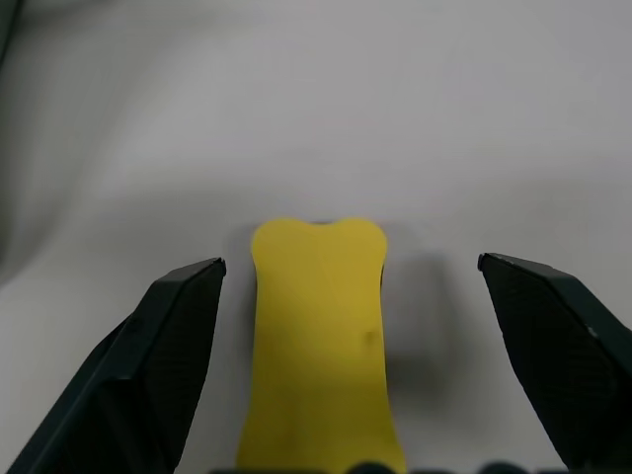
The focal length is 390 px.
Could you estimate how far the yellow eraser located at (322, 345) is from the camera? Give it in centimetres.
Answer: 9
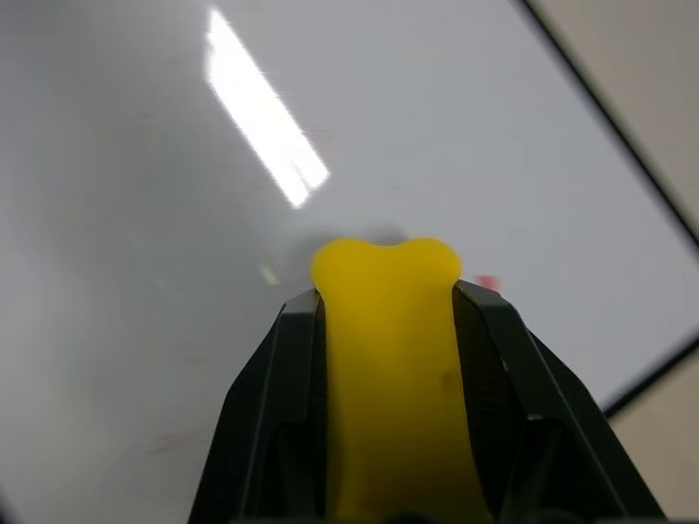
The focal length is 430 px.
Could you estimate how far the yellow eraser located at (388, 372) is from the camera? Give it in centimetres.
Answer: 9
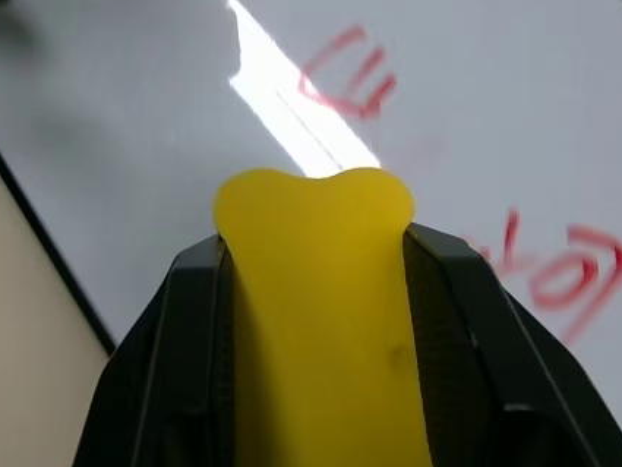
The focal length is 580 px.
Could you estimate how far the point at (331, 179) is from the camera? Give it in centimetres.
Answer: 10
